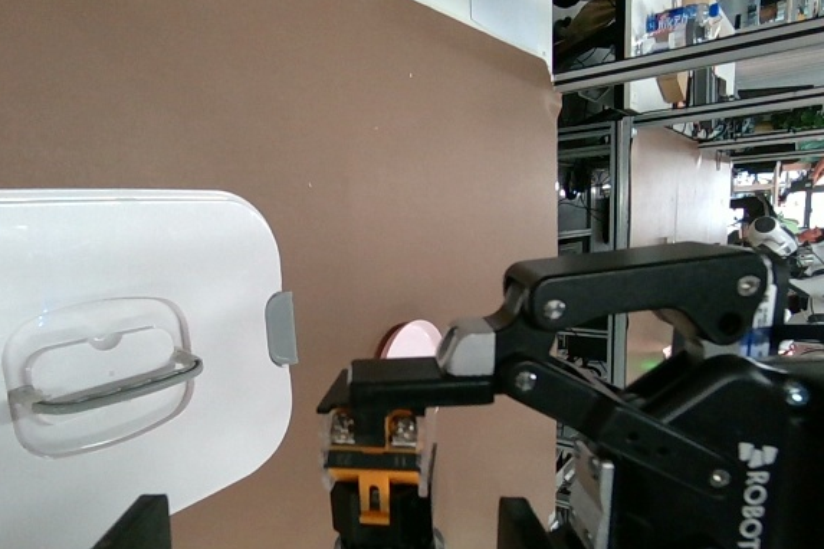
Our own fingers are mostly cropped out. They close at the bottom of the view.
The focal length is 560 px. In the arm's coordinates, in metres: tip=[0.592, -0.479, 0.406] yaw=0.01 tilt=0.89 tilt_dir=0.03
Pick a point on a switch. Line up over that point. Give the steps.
Switch: pixel (384, 520)
Going straight down, the gripper lands at: (14, 408)
Gap right in the image: about 0.012 m
Gap up in the image: about 0.001 m
Image right, in the arm's axes = (cos(yaw), sin(yaw)) = (cos(0.01), sin(0.01)) = (1.000, 0.010)
Image up, in the arm's axes = (-sin(yaw), cos(yaw)) = (-0.010, 1.000)
Move = gap right * image right + gap up * image up = 0.012 * (1.000, 0.010) + 0.001 * (-0.010, 1.000) = (0.012, 0.001) m
Goal = tip + move = (0.592, -0.479) + (0.012, 0.001) = (0.604, -0.478) m
Length of the move = sqrt(0.012^2 + 0.001^2) = 0.012 m
Lined up already (within 0.02 m)? 0.012 < 0.02, so yes
